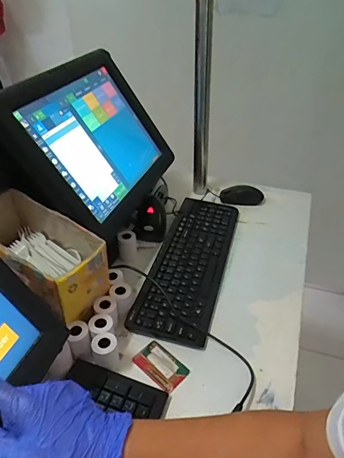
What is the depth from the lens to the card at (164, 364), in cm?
58.8
